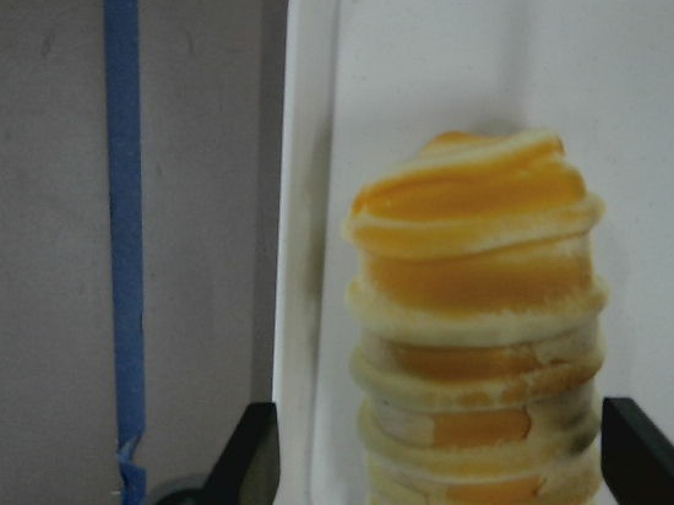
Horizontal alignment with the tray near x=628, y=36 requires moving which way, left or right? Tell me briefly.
To grasp the tray near x=628, y=36, the jaws have to slide right.
